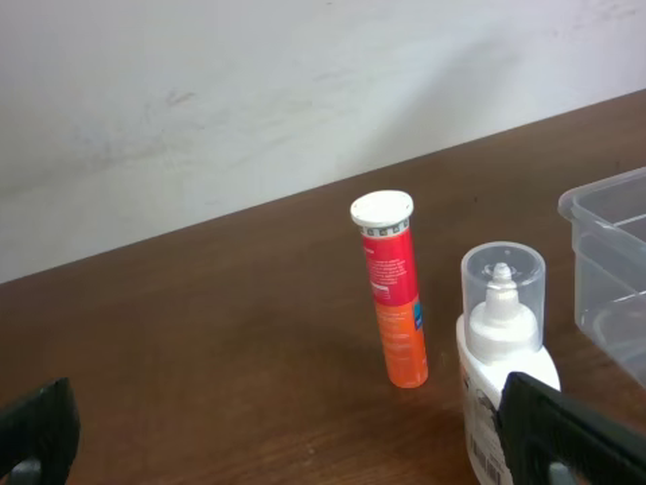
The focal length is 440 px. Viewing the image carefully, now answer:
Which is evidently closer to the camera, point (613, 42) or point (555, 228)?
point (555, 228)

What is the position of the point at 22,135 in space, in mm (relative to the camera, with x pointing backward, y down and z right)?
(-516, -134, -375)

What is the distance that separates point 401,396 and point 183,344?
20.7 centimetres

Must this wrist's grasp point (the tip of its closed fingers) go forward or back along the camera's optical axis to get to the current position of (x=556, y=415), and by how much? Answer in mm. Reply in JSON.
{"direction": "back", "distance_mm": 17}

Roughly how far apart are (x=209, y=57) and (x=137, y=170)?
0.572ft

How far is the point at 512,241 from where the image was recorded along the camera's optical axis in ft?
1.40

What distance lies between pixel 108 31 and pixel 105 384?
0.40 metres

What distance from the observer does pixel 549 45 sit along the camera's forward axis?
2.047 ft

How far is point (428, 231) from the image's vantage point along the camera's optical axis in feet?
1.56

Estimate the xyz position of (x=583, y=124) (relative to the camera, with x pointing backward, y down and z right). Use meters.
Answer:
(-0.621, -0.161, 0.356)

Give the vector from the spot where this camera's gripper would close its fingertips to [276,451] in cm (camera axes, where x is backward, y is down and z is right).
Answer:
(-18.9, 10.3, -2.3)

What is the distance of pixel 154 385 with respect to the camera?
35.9 cm

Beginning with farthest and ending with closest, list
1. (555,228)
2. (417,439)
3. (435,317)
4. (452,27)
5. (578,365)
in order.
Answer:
(452,27), (555,228), (435,317), (578,365), (417,439)

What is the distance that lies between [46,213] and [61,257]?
0.228 feet

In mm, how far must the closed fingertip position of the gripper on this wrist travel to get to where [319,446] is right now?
210

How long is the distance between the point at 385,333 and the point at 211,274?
26.8 centimetres

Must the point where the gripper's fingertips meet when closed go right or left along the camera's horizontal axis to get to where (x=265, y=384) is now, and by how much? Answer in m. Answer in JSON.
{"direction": "left", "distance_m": 0.037}

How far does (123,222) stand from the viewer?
1.952 ft

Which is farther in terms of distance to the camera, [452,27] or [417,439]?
[452,27]

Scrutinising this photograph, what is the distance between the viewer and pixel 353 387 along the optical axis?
0.32 m

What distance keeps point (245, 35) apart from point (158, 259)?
302 mm

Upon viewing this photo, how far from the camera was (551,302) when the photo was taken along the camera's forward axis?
34.7cm

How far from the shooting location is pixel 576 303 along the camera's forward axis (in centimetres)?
31.4

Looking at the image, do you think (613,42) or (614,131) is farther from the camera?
(613,42)

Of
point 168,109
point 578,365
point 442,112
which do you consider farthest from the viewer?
point 442,112

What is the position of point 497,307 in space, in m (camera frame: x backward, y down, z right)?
(-0.178, 0.026, 0.069)

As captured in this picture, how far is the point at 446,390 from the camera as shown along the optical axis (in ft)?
0.98
